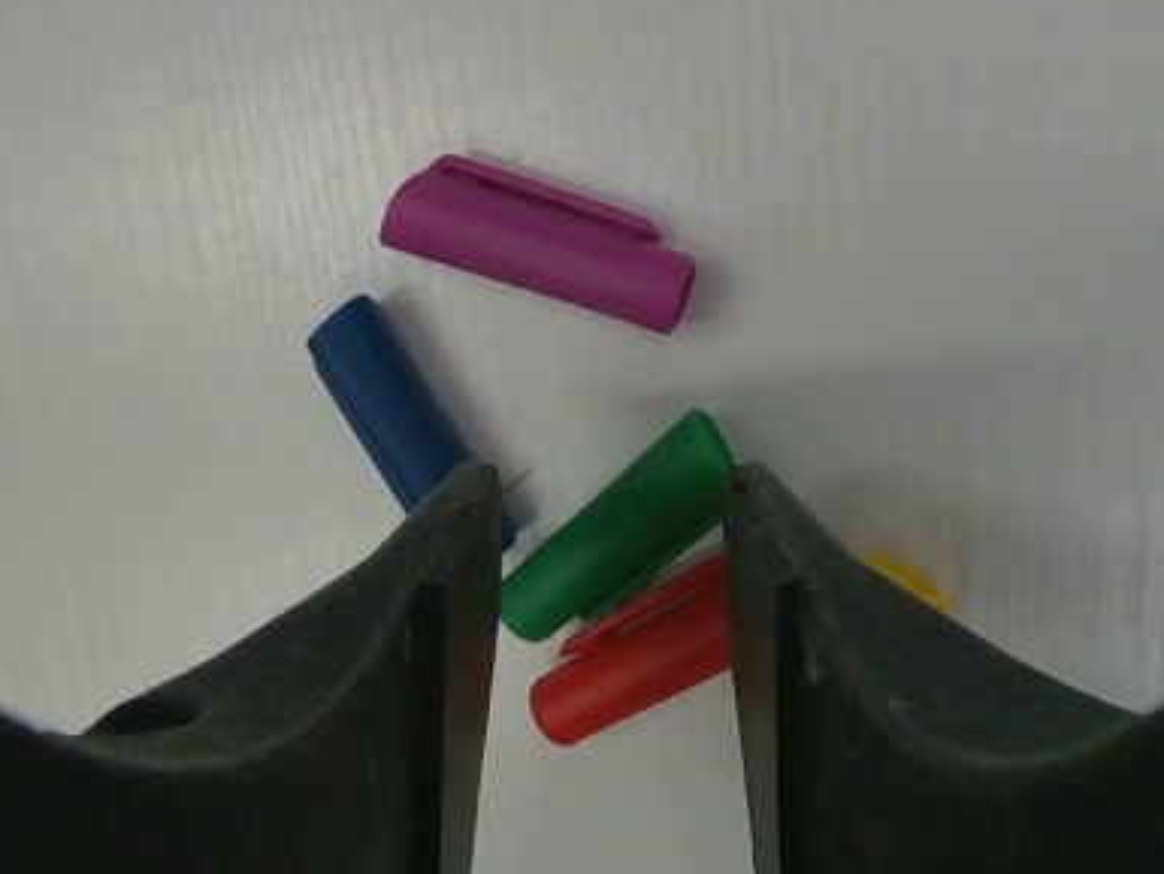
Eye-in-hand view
Please say whether the blue cap at <367, 370> appears left or right of the red cap at <663, 642> in the photo.

left

Toward the purple cap at <467, 213>: must the red cap at <663, 642> shift left or right in the frame?

left

Considering only the image's vertical axis, to reach the purple cap at <467, 213>, which way does the blue cap at <367, 370> need to move?

up

Is the purple cap at <467, 213> too wide to fit between gripper fingers that open to 30 mm?

no

